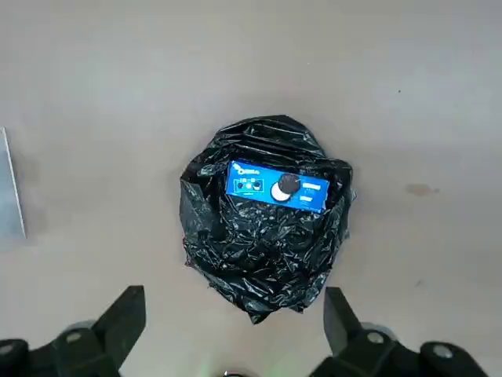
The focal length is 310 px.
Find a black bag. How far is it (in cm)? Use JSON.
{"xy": [263, 254], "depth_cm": 62.8}
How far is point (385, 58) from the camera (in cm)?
54.2
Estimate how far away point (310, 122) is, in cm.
57.1
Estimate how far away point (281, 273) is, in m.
0.63
